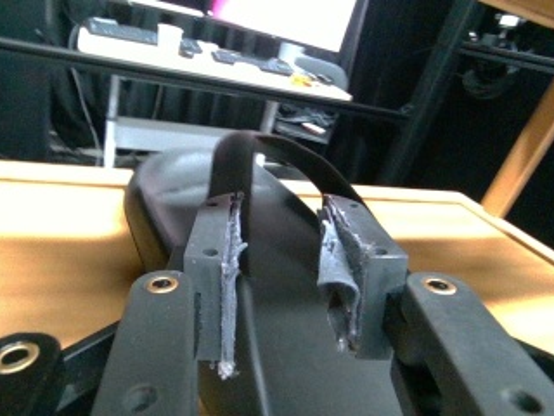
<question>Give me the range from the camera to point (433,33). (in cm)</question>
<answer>135.2 centimetres</answer>
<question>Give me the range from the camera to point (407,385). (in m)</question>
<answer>0.072 metres</answer>
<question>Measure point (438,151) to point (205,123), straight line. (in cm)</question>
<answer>129.7 centimetres</answer>
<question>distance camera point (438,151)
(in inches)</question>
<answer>57.4 inches</answer>
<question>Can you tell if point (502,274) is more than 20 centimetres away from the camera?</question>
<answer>Yep</answer>
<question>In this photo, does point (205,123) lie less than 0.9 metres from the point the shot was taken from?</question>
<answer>Nope</answer>
